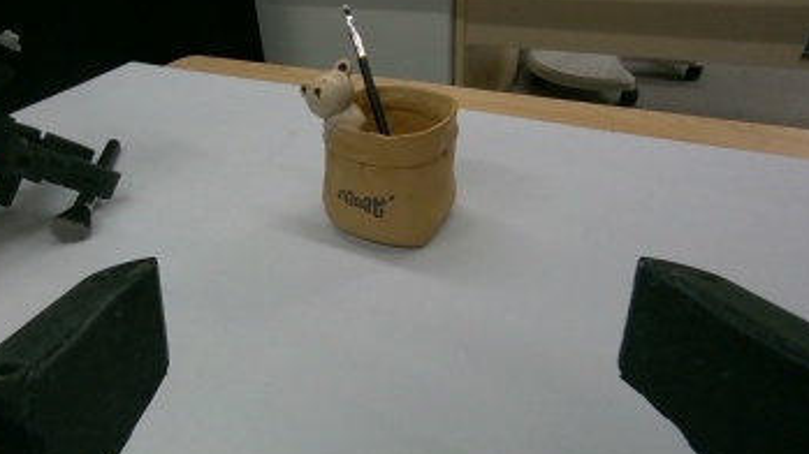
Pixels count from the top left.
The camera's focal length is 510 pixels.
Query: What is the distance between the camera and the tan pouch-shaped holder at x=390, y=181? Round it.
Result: Somewhere near 11 inches.
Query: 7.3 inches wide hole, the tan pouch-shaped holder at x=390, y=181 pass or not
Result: Yes.
